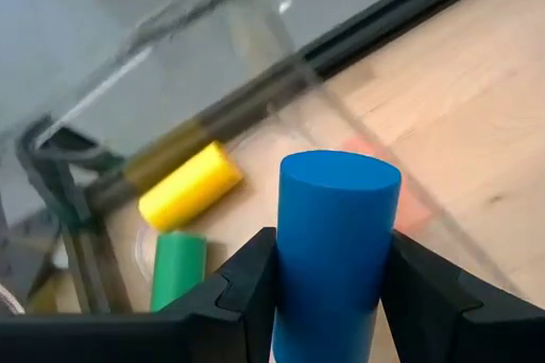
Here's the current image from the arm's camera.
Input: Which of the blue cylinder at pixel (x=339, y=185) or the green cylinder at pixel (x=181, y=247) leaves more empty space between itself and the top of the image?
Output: the green cylinder
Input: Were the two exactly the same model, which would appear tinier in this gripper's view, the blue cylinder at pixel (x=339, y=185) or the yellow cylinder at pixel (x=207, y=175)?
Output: the yellow cylinder
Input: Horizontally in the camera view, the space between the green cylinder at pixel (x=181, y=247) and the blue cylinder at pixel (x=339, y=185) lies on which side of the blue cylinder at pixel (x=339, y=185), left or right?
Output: left
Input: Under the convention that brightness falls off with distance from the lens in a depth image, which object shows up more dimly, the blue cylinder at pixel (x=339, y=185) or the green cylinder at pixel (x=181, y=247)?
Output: the green cylinder
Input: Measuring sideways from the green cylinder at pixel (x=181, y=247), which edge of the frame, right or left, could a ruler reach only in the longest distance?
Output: right
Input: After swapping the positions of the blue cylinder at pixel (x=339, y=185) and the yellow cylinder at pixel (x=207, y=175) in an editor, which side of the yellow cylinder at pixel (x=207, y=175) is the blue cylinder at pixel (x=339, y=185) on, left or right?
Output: left
